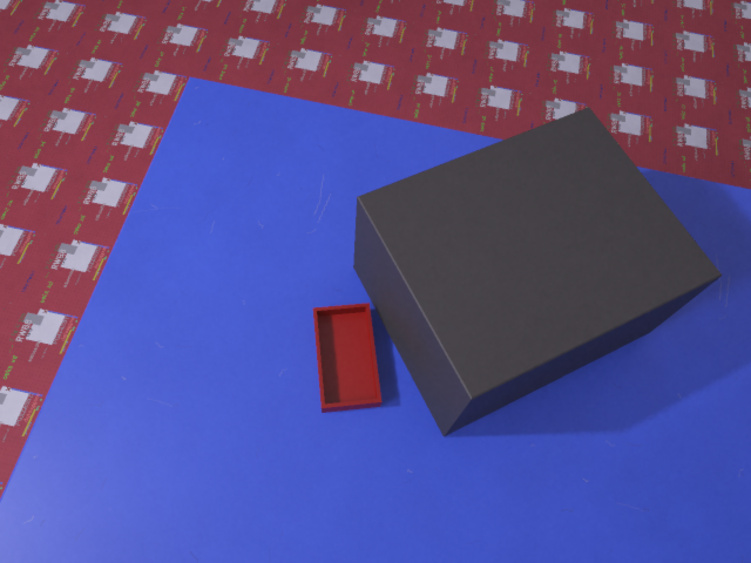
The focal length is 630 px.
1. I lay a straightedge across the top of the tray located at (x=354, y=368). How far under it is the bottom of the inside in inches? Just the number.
0.4
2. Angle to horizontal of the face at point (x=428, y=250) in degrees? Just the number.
0
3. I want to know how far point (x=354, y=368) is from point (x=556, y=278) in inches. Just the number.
5.7
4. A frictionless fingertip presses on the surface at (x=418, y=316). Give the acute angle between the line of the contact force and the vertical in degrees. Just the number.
88
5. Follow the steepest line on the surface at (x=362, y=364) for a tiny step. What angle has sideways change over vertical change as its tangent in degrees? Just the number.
90
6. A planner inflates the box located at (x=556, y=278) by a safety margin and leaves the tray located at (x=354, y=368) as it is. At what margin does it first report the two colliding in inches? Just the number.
0.2
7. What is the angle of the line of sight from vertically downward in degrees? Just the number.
26
